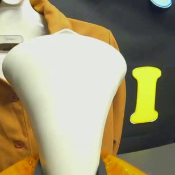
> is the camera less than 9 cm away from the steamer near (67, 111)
no
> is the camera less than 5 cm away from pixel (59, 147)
no
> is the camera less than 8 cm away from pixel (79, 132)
no
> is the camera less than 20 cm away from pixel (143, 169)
no
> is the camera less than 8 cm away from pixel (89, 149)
no
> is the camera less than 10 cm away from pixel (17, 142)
no
